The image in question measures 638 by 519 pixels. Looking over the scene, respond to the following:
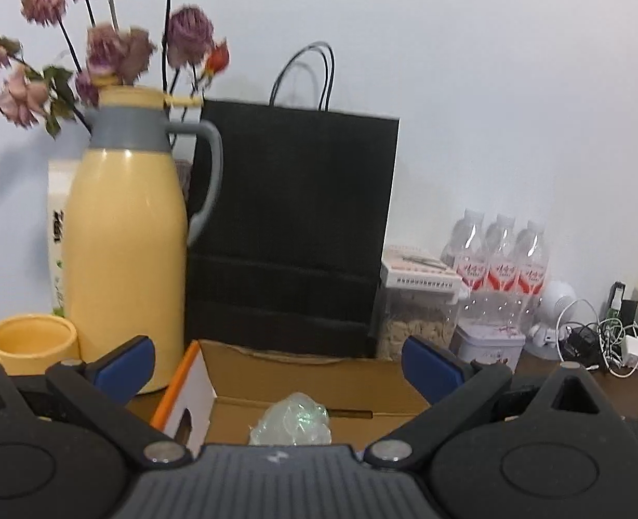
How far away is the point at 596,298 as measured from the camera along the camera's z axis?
2.171 ft

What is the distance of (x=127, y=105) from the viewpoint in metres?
0.321

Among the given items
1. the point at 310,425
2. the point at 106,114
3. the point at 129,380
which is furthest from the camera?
the point at 106,114

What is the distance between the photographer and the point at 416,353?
0.434ft

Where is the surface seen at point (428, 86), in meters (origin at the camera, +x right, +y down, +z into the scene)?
(0.180, -0.272, 0.558)

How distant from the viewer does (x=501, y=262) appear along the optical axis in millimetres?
582

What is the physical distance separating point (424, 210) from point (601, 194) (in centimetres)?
39.7

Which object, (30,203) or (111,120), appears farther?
(30,203)

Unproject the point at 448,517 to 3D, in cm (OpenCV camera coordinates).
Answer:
(2.0, 3.9, 4.7)

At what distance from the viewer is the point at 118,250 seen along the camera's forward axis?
1.074 feet

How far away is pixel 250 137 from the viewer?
467 millimetres

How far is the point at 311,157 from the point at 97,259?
27.8 centimetres

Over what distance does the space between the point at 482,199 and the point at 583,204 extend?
237 millimetres

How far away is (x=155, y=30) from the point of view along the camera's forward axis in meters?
0.511

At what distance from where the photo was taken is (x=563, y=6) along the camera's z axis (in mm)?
523

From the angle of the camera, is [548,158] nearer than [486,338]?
No

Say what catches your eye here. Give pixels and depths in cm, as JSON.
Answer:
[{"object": "crinkled iridescent plastic ball", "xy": [293, 424], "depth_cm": 29.1}, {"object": "cardboard box", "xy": [313, 377], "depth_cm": 38.6}]

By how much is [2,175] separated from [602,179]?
116.9 centimetres
